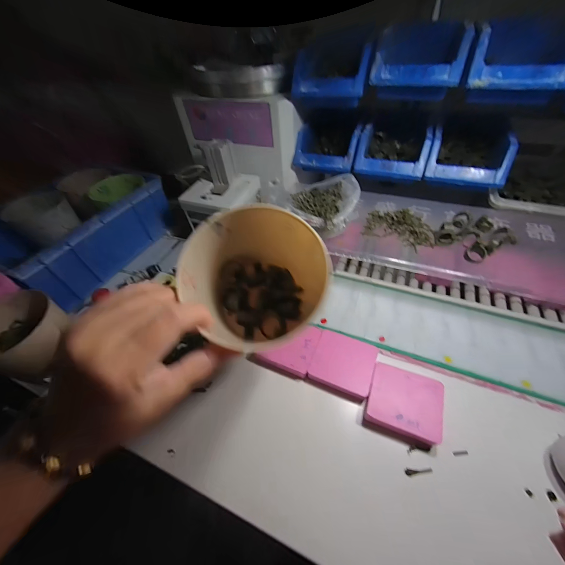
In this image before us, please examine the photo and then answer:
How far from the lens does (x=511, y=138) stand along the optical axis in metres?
0.43

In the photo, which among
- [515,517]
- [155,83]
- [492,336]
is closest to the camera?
[515,517]

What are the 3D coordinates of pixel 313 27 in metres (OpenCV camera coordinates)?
(0.057, -0.469, 0.468)

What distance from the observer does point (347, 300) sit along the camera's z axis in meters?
0.46

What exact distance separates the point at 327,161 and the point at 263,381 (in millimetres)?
435

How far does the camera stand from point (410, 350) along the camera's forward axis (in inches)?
15.85

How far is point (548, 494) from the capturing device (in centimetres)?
28.2

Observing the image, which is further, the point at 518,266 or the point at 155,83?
the point at 155,83

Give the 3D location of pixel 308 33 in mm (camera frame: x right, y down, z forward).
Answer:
(48, -459, 469)

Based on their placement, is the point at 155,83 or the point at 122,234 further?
the point at 155,83

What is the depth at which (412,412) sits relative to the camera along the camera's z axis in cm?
32.4

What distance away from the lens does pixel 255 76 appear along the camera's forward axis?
49.2 centimetres

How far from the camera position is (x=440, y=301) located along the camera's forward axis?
0.44m

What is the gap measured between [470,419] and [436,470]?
8.5cm

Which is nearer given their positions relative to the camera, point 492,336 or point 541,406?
point 541,406

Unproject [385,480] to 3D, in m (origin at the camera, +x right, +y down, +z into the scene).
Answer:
(0.125, 0.240, 0.309)

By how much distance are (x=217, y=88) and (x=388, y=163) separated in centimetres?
38.2

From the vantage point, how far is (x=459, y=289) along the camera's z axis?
463mm

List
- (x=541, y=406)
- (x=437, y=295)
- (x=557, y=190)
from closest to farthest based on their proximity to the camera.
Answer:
1. (x=541, y=406)
2. (x=437, y=295)
3. (x=557, y=190)

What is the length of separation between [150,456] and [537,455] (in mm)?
476

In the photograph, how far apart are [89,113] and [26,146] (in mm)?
274

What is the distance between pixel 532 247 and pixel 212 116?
622mm

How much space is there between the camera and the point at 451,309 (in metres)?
0.42
